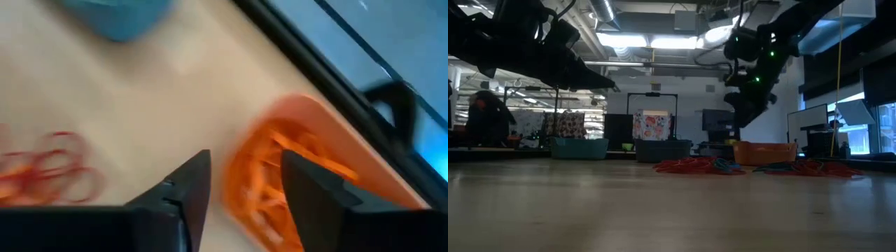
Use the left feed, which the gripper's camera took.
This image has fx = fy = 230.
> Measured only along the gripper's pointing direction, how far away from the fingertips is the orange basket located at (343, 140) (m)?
0.082 m.
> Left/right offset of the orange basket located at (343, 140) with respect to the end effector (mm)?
93 mm to the right.
